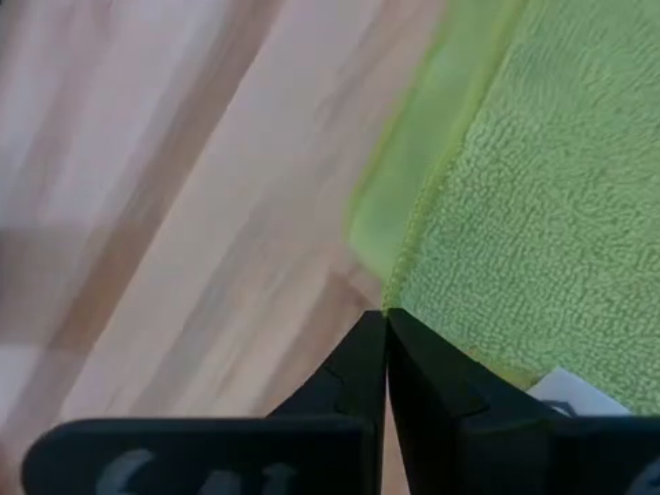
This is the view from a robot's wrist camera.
Seen from the camera, point (362, 90) lies at a depth of 176 millimeters.
Point (466, 149) lies at roughly 155 millimeters from the camera.
Point (459, 191) lies at a distance from point (362, 90) of about 57 millimeters.
Comparing point (437, 242) with point (6, 376), the nearer to the camera is point (437, 242).
The distance of point (311, 30) from point (6, 376) is about 293 millimeters.
The z-distance from the camera to point (355, 150) is 177 millimeters.
Depth comparison of point (311, 30) and point (459, 191): the farther is point (311, 30).
